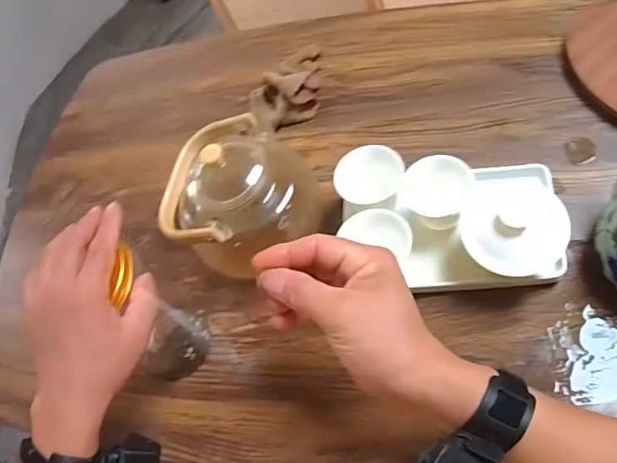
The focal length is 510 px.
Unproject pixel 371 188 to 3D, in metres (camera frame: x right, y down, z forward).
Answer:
(0.057, -0.040, 0.469)

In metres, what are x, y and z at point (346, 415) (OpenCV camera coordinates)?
(0.031, 0.161, 0.429)

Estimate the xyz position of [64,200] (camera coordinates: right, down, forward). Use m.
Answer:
(-0.339, -0.040, 0.654)

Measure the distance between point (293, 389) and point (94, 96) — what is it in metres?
0.57

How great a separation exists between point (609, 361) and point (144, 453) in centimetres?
39.4

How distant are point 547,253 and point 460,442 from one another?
188 mm

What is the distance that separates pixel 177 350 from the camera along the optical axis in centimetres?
49.0

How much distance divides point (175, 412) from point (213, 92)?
0.42 metres

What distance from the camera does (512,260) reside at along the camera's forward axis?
0.40 meters

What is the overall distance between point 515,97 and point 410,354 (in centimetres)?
38.0

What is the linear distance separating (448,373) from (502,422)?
4.6 centimetres

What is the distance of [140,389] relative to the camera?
0.50 meters

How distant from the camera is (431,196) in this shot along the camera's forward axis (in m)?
0.45

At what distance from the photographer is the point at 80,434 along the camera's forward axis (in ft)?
1.02

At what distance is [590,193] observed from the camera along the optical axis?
0.45m

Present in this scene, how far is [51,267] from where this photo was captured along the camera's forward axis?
1.184ft

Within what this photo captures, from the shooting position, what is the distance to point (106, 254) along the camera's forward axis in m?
0.37

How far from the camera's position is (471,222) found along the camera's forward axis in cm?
41.2
